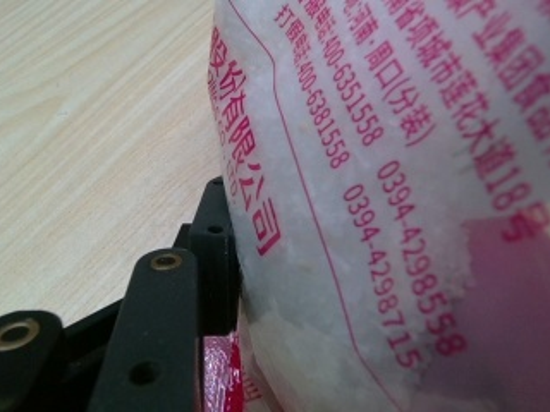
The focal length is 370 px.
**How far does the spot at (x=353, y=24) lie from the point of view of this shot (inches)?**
2.1

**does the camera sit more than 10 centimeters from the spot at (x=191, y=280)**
no

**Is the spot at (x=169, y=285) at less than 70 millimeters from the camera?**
yes

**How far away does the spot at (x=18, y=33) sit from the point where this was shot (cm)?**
19.7

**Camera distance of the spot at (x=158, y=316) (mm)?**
49

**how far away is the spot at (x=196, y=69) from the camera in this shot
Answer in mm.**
174

